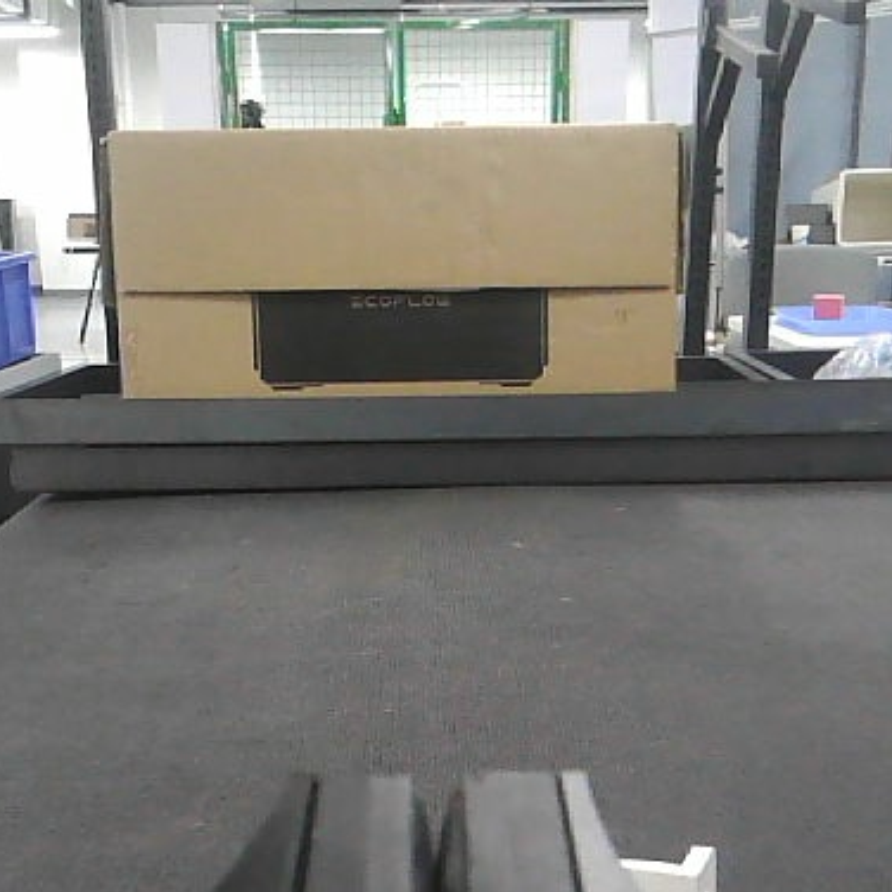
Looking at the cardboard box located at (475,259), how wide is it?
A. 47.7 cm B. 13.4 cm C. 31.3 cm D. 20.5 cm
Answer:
D
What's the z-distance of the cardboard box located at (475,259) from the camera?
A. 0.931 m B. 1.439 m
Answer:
A
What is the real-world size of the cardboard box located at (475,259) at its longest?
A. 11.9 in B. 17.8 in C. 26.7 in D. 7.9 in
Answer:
B
